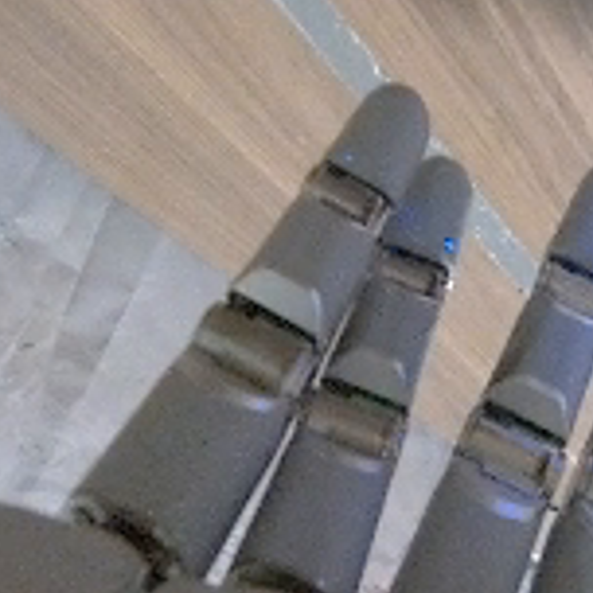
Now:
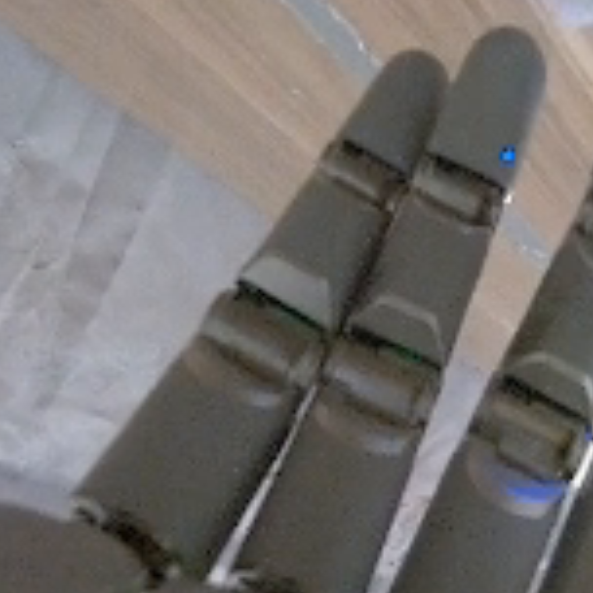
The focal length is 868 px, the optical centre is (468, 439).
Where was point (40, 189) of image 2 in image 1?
[29, 268]
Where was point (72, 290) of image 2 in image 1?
[59, 371]
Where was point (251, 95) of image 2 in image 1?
[253, 151]
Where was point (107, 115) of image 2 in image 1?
[97, 196]
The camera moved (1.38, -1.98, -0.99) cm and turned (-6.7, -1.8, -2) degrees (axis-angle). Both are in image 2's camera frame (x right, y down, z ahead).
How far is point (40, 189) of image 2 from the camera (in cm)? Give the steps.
Match in image 1: (29, 268)
Lens distortion: small, but non-square pixels can throw off triangulation
Depth by eye ≈ 43.0 cm
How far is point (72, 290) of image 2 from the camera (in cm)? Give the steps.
Match in image 1: (59, 371)
Lens distortion: small, but non-square pixels can throw off triangulation
Depth by eye ≈ 45.5 cm
